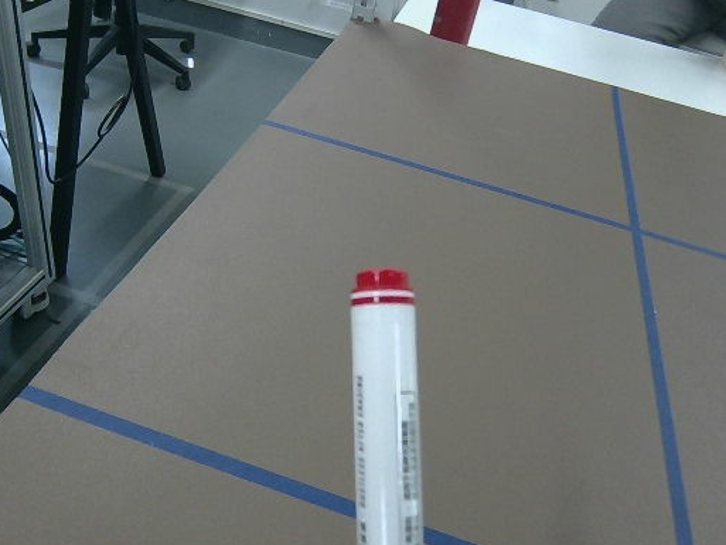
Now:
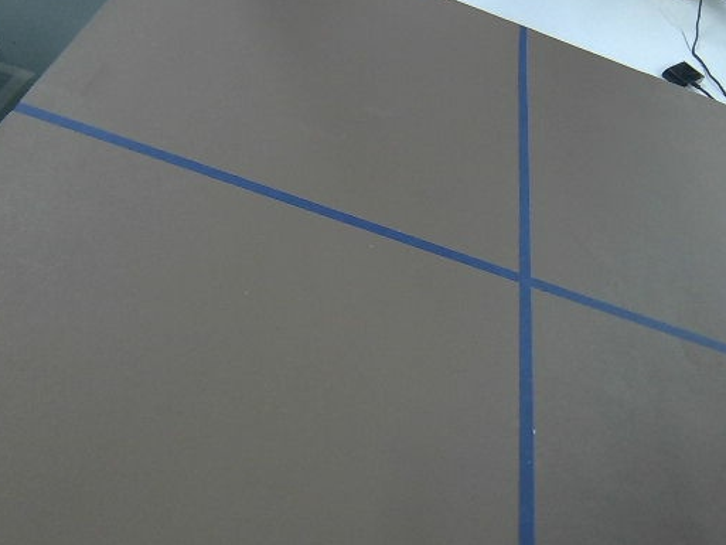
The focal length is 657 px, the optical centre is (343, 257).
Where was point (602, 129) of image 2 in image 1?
[689, 148]
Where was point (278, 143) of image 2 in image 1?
[437, 146]
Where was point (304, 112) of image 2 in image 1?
[454, 130]
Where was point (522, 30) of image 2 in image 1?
[614, 88]
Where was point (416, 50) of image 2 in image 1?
[532, 97]
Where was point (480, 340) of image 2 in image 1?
[603, 261]
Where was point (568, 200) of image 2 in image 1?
[665, 188]
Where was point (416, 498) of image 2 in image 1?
[566, 340]
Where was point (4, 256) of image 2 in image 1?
[272, 194]
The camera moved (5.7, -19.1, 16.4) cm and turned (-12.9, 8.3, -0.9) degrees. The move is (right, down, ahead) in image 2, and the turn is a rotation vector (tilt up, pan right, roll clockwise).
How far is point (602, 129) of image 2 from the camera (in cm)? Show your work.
Same point in image 1: (689, 148)
Lens distortion: small
With the camera's turn undone = (689, 148) rotated by (12.9, -8.3, 0.9) degrees = (595, 5)
Shift in y = 5 − 129 = -124 px
Pixels from centre = 5 − 257 = -252 px
Depth = (focal length × move down − pixels from centre × move ahead) ÷ shift = (657 × (-19.1) − (-252) × 16.4) ÷ (-124) = (-12548.7 − (-4132.8)) ÷ (-124) = -8415.9 ÷ (-124) = 67.9 cm
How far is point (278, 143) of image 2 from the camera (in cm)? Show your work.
Same point in image 1: (437, 146)
Lens distortion: small
With the camera's turn undone = (437, 146) rotated by (12.9, -8.3, 0.9) degrees = (347, -12)
Shift in y = -12 − 143 = -155 px
Pixels from centre = -12 − 257 = -269 px
Depth = (focal length × move down − pixels from centre × move ahead) ÷ shift = (657 × (-19.1) − (-269) × 16.4) ÷ (-155) = (-12548.7 − (-4411.6)) ÷ (-155) = -8137.1 ÷ (-155) = 52.5 cm
